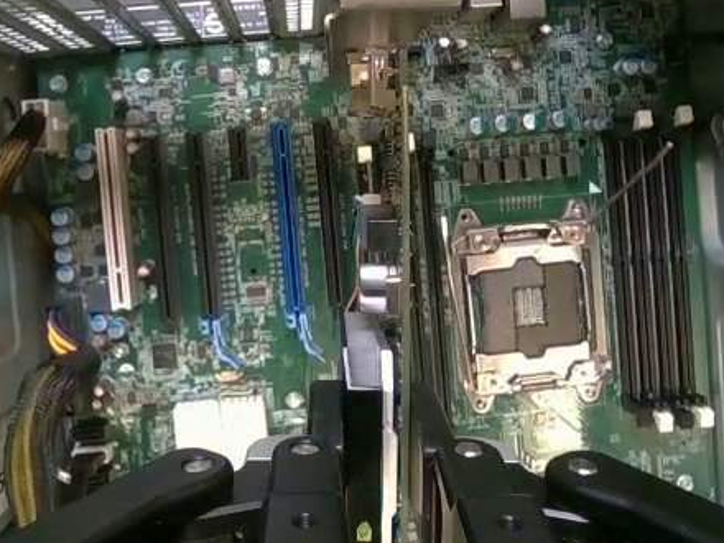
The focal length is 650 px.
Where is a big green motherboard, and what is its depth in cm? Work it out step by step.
Position in the image: (532, 114)
Endpoints: (57, 284), (696, 228)
Apparent size = √((696 − 57)² + (284 − 228)²) = 641 px
True size ≈ 31.7 cm
Distance = focal length × true size ÷ apparent size = 650 × 31.7 ÷ 641 = 32.1 cm
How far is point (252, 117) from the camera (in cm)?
31.5
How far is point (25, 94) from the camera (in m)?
0.310
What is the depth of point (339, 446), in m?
0.120
